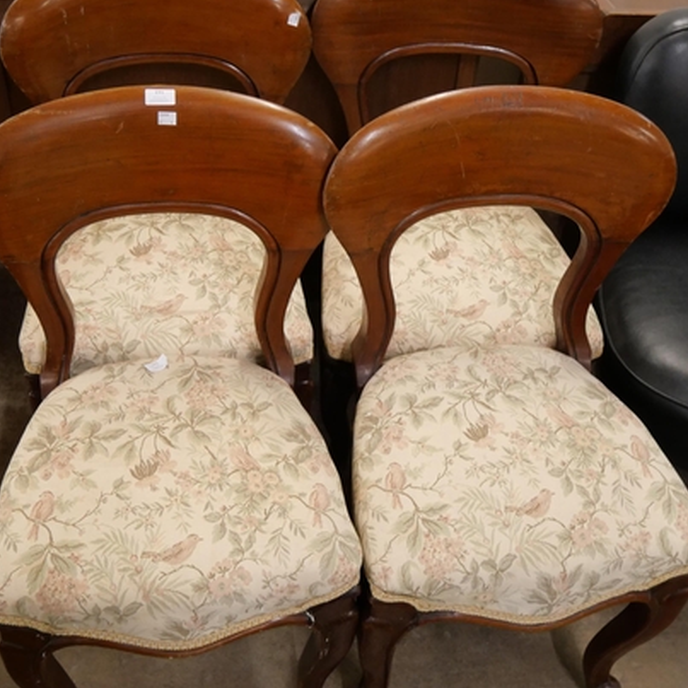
1. Find the depth of the balloon back chair at <161, 436>. In metres, please.
1.53
